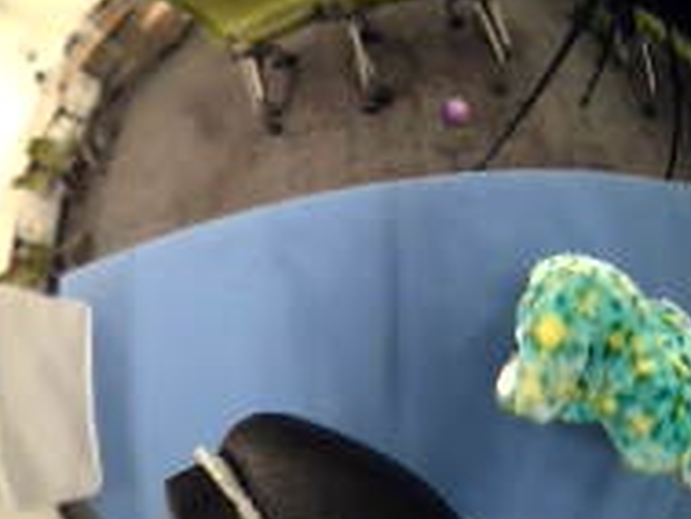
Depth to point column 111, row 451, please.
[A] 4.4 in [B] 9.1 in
[B] 9.1 in
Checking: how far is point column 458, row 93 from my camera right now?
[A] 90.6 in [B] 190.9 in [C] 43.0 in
[C] 43.0 in
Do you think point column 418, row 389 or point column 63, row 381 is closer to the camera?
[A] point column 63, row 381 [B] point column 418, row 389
[B] point column 418, row 389
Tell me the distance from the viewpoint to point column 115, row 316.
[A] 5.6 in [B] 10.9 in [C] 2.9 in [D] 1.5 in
[B] 10.9 in
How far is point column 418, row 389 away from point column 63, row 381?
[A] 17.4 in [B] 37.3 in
[A] 17.4 in
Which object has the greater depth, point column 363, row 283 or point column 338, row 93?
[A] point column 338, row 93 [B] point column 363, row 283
[A] point column 338, row 93
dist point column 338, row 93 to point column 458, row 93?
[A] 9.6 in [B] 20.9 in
[B] 20.9 in
